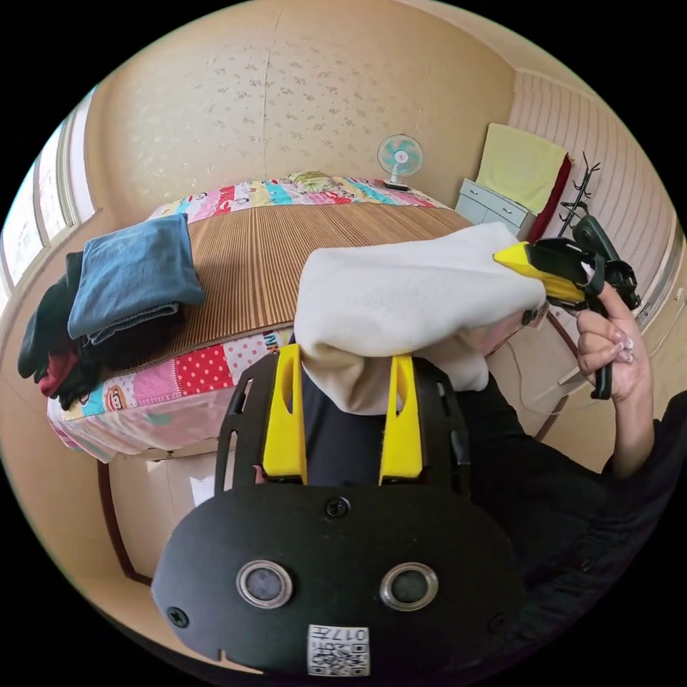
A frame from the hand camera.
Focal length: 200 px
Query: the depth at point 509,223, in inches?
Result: approximately 64.3 inches
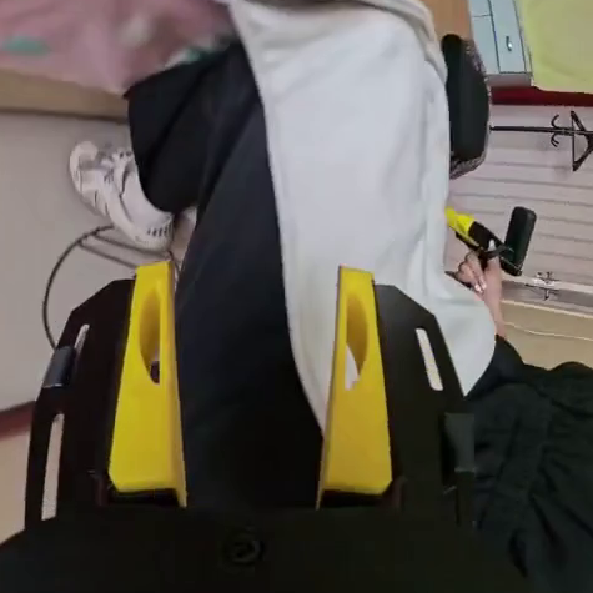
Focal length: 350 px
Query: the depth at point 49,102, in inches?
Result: approximately 24.3 inches
